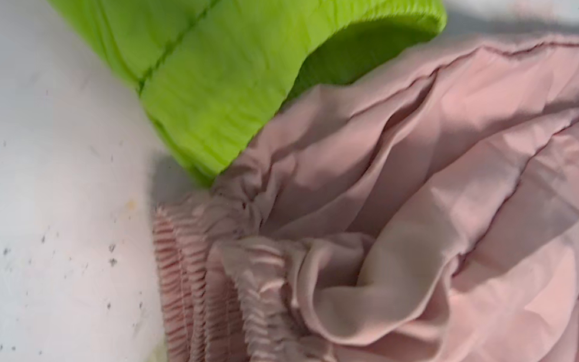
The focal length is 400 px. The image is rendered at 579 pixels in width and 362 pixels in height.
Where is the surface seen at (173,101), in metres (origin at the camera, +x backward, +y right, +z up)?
(-0.167, -0.049, 0.030)

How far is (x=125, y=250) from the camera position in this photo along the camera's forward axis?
0.623 ft

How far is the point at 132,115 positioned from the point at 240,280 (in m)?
0.095

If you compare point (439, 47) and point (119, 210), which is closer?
point (119, 210)

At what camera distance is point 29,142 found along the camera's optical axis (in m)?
0.169

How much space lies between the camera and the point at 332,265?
0.581ft

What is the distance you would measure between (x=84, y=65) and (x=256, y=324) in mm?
131

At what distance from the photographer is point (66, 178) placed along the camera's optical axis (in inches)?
6.95

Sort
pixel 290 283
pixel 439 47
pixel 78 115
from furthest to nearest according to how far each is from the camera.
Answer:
pixel 439 47 → pixel 78 115 → pixel 290 283

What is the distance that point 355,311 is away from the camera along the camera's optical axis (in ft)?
0.525

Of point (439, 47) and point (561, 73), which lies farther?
point (561, 73)

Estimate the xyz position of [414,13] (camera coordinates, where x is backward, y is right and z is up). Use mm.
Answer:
(-225, 69, 87)

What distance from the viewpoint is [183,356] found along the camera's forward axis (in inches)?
7.75

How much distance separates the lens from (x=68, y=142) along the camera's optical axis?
176 mm

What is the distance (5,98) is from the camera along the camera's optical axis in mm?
165

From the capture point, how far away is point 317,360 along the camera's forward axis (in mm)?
149

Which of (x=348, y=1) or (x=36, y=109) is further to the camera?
(x=348, y=1)

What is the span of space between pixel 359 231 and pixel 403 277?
0.037 m

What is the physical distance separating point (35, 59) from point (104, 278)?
9.6 cm

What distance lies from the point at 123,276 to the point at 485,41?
0.789ft

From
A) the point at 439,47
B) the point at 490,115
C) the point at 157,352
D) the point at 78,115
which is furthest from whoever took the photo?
the point at 490,115

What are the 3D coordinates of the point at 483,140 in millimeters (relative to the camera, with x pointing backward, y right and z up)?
(-281, 136, 25)

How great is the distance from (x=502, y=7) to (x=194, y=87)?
0.274 meters
